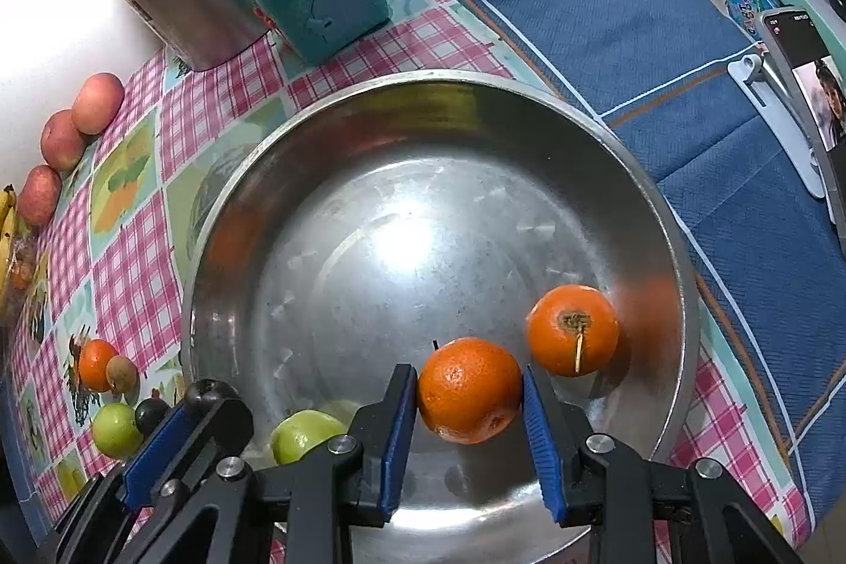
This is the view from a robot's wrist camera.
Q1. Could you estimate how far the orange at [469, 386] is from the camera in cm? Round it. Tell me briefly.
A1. Its depth is about 11 cm.

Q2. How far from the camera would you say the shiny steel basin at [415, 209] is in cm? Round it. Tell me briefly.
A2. Approximately 18 cm.

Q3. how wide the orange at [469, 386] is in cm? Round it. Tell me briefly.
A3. Something like 3 cm.

